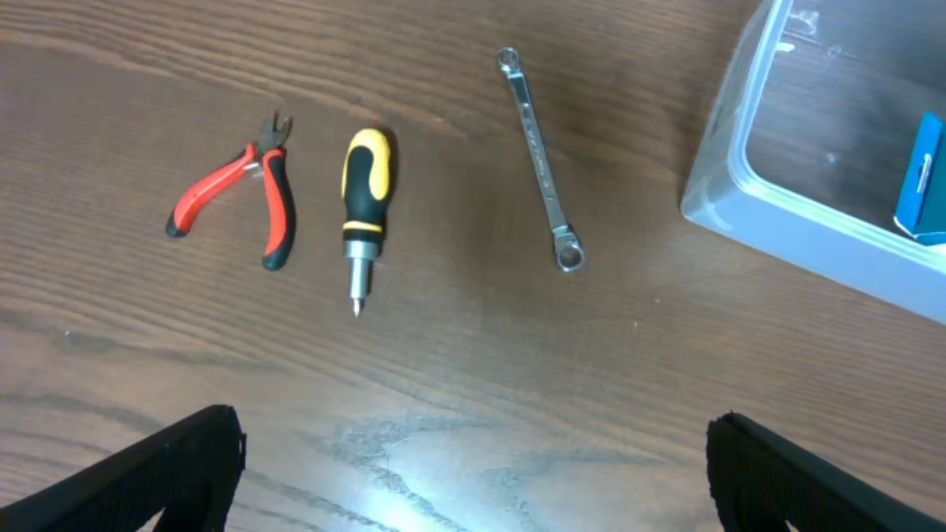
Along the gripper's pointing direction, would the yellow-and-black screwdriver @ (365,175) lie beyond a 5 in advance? yes
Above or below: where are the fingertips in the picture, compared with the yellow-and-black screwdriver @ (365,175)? Below.
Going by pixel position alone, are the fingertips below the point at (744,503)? No.
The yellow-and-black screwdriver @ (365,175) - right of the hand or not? no
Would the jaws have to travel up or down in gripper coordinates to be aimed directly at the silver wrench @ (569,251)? Down.
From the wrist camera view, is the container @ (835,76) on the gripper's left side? no
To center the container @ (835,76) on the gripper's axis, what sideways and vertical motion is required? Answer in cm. Right 26 cm, then up 5 cm.
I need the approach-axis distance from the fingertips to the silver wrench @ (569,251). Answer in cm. Roughly 22 cm.
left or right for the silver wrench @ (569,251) right
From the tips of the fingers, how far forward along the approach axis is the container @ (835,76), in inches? Approximately 12 in.
